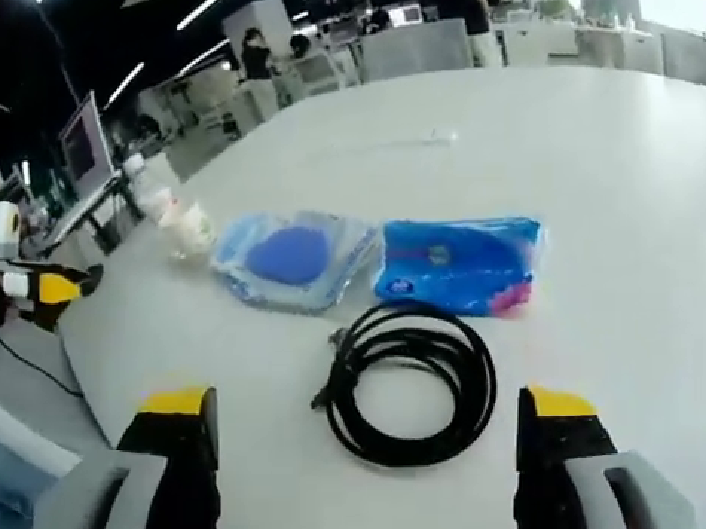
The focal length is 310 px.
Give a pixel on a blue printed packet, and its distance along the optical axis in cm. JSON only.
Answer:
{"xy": [455, 266], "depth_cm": 25.1}

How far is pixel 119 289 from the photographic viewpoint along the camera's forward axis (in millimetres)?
466

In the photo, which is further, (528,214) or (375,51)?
(375,51)

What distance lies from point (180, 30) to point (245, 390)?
5604 mm

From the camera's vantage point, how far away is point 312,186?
1.555ft

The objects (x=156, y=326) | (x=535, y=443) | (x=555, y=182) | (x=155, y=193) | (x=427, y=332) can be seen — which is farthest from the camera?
(x=155, y=193)

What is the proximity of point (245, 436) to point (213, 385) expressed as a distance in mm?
66

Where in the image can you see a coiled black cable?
[406, 382]

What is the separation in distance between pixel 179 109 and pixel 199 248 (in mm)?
5167

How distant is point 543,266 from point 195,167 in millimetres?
4778

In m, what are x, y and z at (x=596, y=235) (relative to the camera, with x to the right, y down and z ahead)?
(0.224, -0.024, 0.225)

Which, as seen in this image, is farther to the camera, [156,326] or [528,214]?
[156,326]

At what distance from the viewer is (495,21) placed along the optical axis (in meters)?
2.058

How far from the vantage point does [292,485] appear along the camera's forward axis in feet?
0.549

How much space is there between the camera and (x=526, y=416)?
0.269 ft

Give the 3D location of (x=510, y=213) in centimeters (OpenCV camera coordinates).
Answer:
(15.9, -5.1, 28.7)

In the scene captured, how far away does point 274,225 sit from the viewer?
1.277 feet

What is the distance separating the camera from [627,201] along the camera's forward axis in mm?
235

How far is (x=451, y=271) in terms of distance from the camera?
25.1 cm
